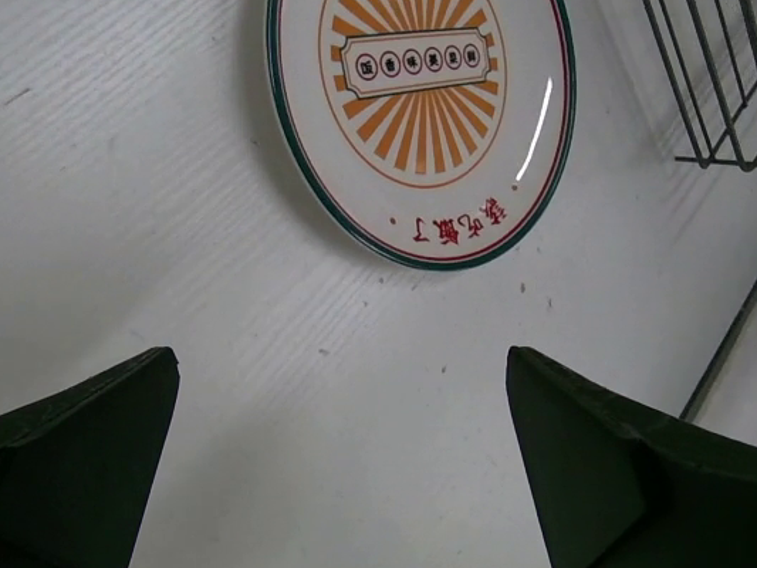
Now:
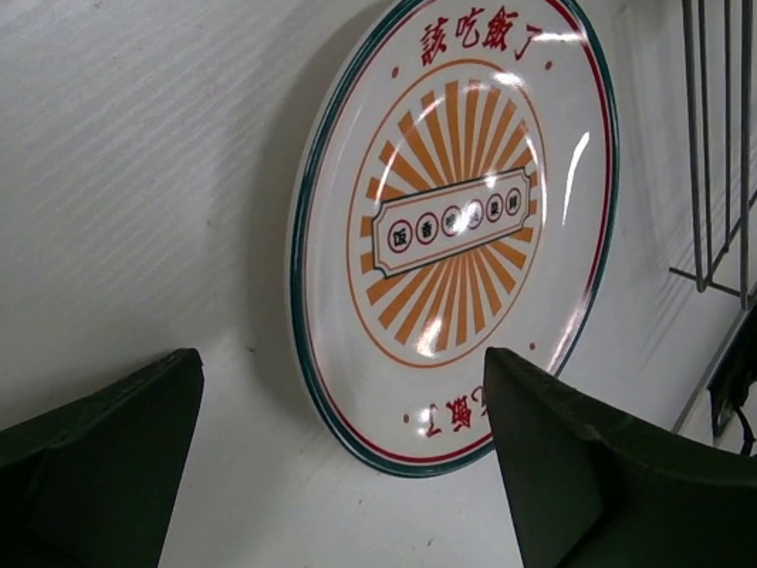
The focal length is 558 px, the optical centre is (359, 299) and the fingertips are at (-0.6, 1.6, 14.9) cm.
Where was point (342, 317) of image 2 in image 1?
[323, 123]
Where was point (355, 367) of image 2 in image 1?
[342, 168]
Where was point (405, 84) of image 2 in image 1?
out of view
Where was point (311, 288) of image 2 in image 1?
[292, 96]
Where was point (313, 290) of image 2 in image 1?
[294, 97]
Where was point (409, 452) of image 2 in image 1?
[400, 246]
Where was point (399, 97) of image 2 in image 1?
out of view
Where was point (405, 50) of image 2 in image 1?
out of view
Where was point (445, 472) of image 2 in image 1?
[437, 269]
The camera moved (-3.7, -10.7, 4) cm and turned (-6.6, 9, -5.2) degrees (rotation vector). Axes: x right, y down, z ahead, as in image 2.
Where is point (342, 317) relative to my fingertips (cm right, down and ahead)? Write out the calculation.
Match in image 1: (323, 123)
Lens distortion: small
With the camera's turn undone = (323, 123) rotated by (6.6, -9, 5.2) degrees = (250, 38)
Parallax in y = 38 - 317 = -279 px
Pixels from centre = 38 - 299 = -261 px
Depth = (focal length * move down - pixels from centre * move ahead) / parallax = (558 * (-10.7) - (-261) * 4) / (-279) = (-5970.6 - (-1044)) / (-279) = -4926.6 / (-279) = 17.7 cm
Right of the camera = (x - centre x) * depth / focal length = (342 - 359) * 17.7 / 558 = -0.5 cm
Down from the camera = (y - centre y) * depth / focal length = (317 - 299) * 17.7 / 558 = 0.6 cm
From the fingertips = (right, down, depth) - fingertips = (-0.5, 0.6, 17.7) - (-0.6, 1.6, 14.9) = (0.1, -1.0, 2.8) cm
Is that point where the fingertips would close? no
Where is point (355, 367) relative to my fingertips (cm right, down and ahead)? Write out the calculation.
Match in image 1: (342, 168)
Lens distortion: small
With the camera's turn undone = (342, 168) rotated by (6.6, -9, 5.2) degrees = (267, 90)
Parallax in y = 90 - 367 = -277 px
Pixels from centre = 90 - 299 = -209 px
Depth = (focal length * move down - pixels from centre * move ahead) / parallax = (558 * (-10.7) - (-209) * 4) / (-277) = (-5970.6 - (-836)) / (-277) = -5134.6 / (-277) = 18.5 cm
Right of the camera = (x - centre x) * depth / focal length = (355 - 359) * 18.5 / 558 = -0.1 cm
Down from the camera = (y - centre y) * depth / focal length = (367 - 299) * 18.5 / 558 = 2.3 cm
From the fingertips = (right, down, depth) - fingertips = (-0.1, 2.3, 18.5) - (-0.6, 1.6, 14.9) = (0.5, 0.7, 3.6) cm
Is that point where the fingertips would close? no
